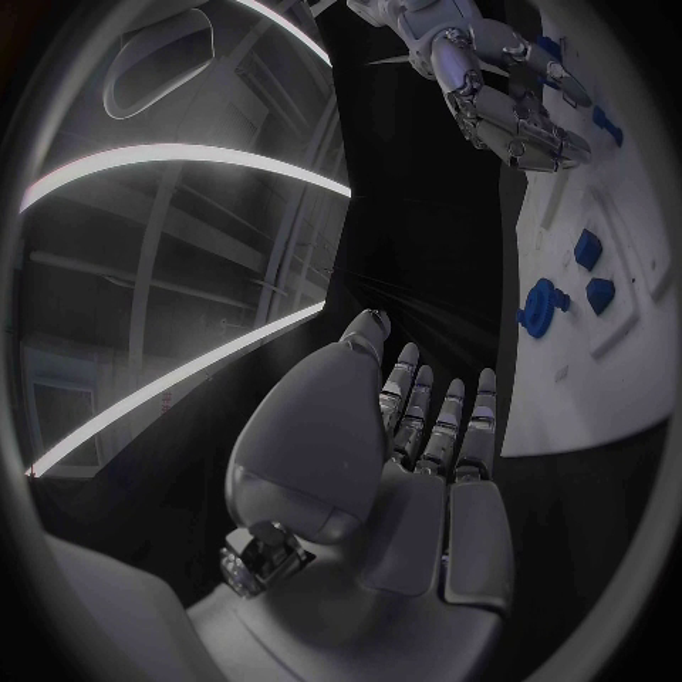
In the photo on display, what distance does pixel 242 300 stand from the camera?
82.02 inches

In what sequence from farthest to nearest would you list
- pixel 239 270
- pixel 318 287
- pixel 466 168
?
pixel 318 287 → pixel 239 270 → pixel 466 168

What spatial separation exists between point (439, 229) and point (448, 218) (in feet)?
0.277

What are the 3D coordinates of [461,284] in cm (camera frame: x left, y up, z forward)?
(-65.6, 25.7, 96.4)

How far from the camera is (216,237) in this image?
1.603 meters

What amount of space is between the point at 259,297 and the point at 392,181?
1.810 m

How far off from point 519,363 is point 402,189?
1317 millimetres

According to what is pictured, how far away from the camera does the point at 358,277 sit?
137.7cm

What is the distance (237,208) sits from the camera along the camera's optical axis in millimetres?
1825

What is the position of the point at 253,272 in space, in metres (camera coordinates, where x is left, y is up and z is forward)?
(1.062, 0.658, 2.095)

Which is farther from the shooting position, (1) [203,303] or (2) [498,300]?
(1) [203,303]

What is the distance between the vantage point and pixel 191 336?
179.1 cm

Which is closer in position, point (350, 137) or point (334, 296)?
point (350, 137)

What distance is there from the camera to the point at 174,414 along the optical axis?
668 mm

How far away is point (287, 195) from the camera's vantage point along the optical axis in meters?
2.259

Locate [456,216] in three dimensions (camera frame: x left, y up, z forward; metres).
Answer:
(-0.691, 0.617, 0.987)

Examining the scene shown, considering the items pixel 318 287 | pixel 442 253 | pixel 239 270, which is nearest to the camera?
pixel 442 253

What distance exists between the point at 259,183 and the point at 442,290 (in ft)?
7.343

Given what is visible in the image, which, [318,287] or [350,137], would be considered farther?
[318,287]

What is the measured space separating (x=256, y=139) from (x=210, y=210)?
2.749 ft

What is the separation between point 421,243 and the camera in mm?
1129

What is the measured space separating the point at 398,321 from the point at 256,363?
0.835 meters

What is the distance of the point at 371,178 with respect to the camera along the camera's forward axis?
1.224 meters
